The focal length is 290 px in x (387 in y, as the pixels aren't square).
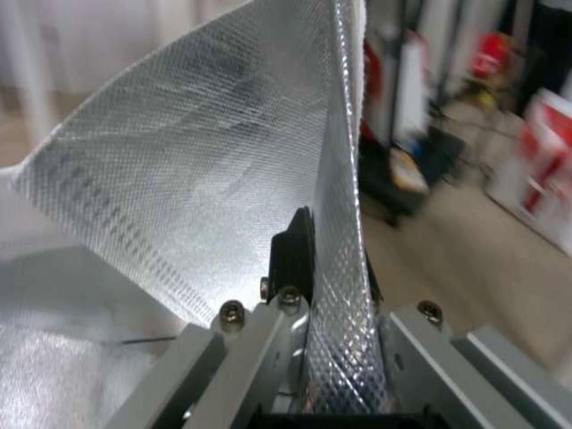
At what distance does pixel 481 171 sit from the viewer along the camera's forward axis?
4.050 feet

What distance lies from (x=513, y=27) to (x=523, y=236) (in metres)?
1.68

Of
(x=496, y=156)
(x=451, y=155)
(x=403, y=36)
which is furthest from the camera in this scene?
(x=496, y=156)

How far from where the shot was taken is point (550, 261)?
2.960 ft

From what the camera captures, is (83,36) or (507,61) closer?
(83,36)

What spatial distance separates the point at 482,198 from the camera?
3.588 feet

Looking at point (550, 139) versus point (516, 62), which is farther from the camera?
point (516, 62)

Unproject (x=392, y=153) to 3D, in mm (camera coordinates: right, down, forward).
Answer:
(360, -156, 975)

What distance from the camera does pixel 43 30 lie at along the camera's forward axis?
106.9 cm

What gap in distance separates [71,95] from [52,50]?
12.9 cm

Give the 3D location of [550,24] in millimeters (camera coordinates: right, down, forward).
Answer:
(1746, -946, 1891)

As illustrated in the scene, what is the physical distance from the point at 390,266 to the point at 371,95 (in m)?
0.46

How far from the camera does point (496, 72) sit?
1.87 m

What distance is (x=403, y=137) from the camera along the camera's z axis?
39.08 inches

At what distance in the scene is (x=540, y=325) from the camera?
0.71 m

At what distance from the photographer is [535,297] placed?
779 mm

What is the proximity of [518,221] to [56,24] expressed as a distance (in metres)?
1.79
